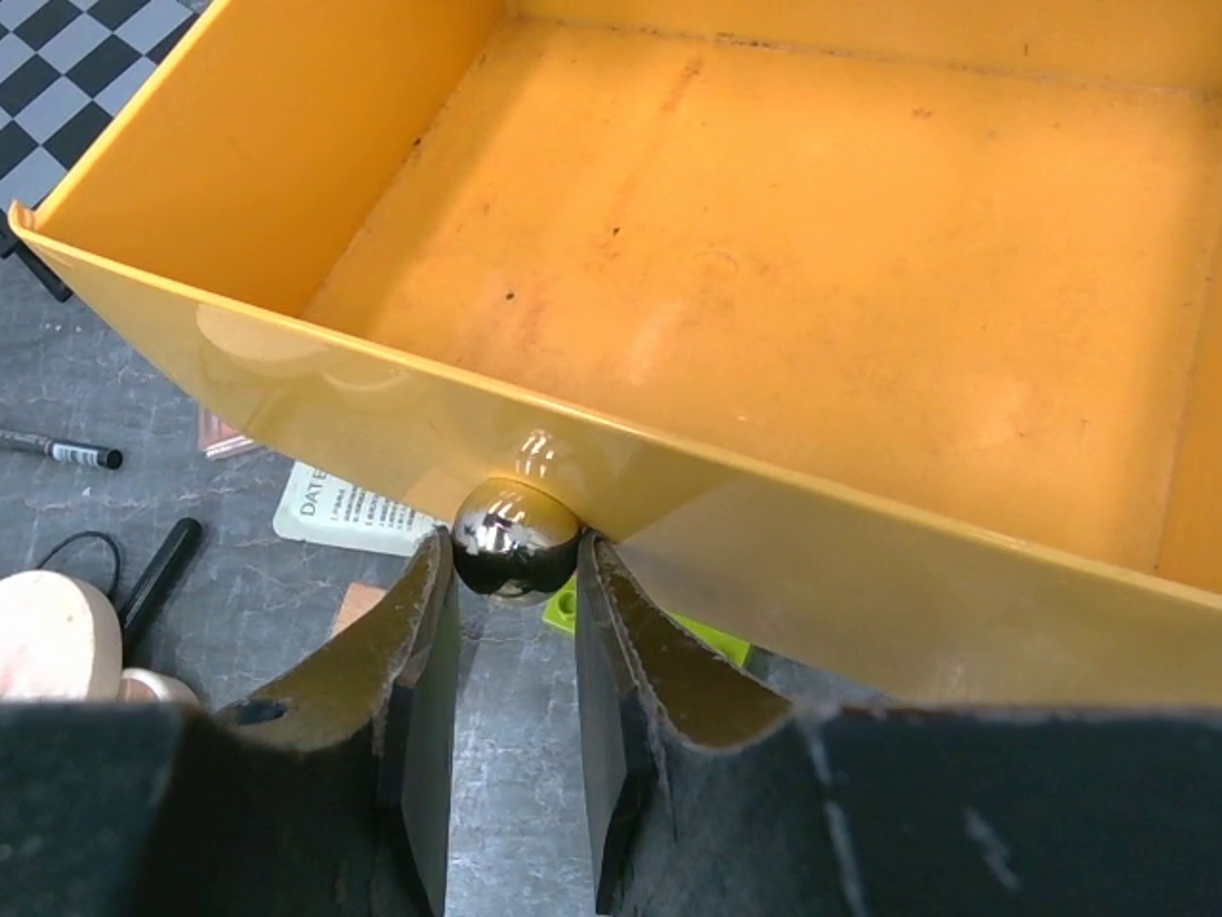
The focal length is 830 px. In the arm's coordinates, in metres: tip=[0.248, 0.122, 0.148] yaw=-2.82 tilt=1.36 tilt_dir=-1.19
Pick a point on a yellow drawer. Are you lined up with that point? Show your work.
Yellow drawer: at (275, 172)
Spot straight below the gripper: (519, 553)
Error right in the picture ≈ -0.062 m
Error up in the picture ≈ 0.105 m
Picture right, in the arm's axes = (cos(yaw), sin(yaw)) = (cos(-2.82), sin(-2.82)) = (-0.949, -0.316)
Picture up, in the arm's axes = (-sin(yaw), cos(yaw)) = (0.316, -0.949)
Move = error right · picture right + error up · picture up = -0.062 · (-0.949, -0.316) + 0.105 · (0.316, -0.949) = (0.092, -0.080) m
Target = tip + move = (0.248, 0.122) + (0.092, -0.080) = (0.340, 0.042) m
Length of the move = √(0.092² + (-0.080)²) = 0.122 m
Lined up (within 0.02 m)? 0.122 ≥ 0.02, so no
